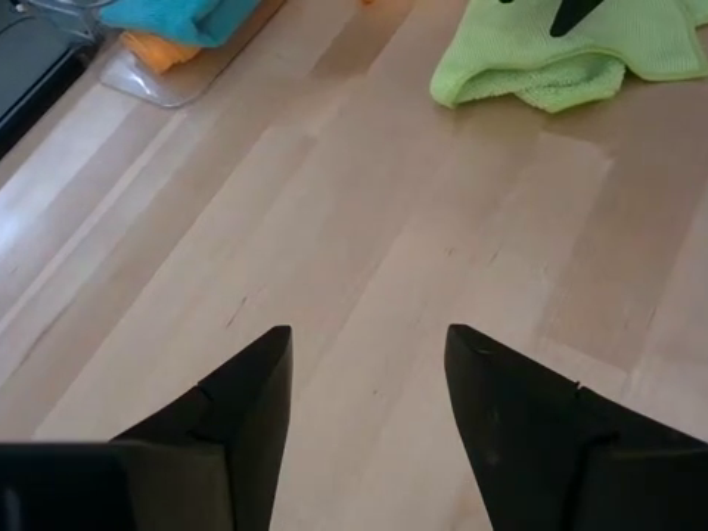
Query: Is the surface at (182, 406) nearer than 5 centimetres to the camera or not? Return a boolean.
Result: false
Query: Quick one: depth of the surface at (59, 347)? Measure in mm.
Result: 312 millimetres
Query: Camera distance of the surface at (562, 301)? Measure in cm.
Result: 26.3 centimetres
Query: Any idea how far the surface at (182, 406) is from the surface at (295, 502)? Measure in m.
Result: 0.201 metres
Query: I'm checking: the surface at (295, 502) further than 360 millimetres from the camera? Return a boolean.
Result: false
